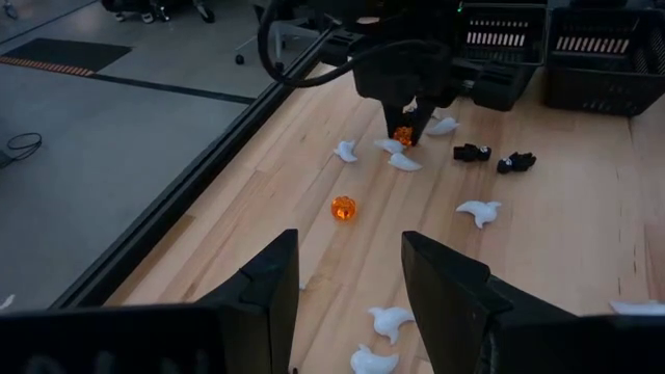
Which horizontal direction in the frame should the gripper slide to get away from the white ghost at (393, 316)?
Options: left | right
left
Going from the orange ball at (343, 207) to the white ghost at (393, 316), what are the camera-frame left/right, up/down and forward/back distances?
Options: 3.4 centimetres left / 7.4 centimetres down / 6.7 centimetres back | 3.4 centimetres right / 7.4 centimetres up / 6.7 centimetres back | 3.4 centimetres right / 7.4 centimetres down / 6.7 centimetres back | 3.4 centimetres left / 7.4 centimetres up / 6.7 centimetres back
3.4 centimetres right / 7.4 centimetres down / 6.7 centimetres back
